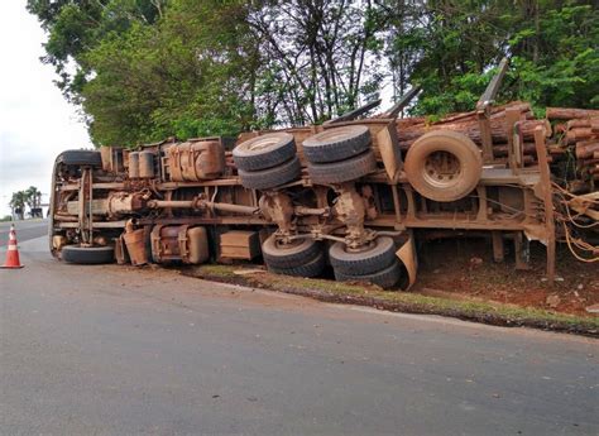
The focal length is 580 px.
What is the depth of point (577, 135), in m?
6.363
